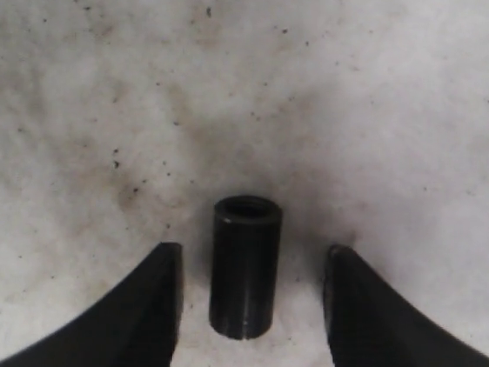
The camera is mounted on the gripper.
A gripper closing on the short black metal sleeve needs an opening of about 0.017 m.
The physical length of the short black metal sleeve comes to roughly 0.039 m.
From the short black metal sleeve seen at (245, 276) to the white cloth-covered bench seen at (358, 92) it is 0.056 m.
